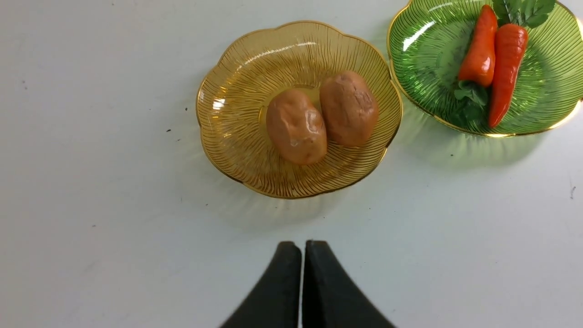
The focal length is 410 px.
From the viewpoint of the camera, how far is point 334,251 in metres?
0.455

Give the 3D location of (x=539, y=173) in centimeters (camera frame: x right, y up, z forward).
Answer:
(28.8, -0.5, 48.4)

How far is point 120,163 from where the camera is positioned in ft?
1.698

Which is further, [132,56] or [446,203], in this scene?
[132,56]

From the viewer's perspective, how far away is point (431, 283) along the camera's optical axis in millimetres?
436

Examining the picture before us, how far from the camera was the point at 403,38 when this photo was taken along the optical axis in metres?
0.549

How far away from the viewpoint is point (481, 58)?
50.2cm

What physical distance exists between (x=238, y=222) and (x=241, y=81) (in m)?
0.181

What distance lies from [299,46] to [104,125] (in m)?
0.276

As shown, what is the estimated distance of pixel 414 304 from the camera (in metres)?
0.428

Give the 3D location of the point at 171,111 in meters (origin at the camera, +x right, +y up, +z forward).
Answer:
(-0.161, 0.076, 0.543)

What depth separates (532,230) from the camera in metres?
0.456

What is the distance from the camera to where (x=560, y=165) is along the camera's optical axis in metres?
0.487

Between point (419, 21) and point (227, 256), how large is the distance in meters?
0.395

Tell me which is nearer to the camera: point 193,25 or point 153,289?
point 153,289

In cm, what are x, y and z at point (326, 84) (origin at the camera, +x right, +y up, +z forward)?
(3.9, 9.9, 48.1)

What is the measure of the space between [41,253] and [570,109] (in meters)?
0.632

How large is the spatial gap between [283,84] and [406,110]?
16.3cm

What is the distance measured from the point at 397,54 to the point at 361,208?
0.212 meters

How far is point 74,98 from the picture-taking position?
1.841 feet

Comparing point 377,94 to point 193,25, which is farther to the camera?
point 193,25
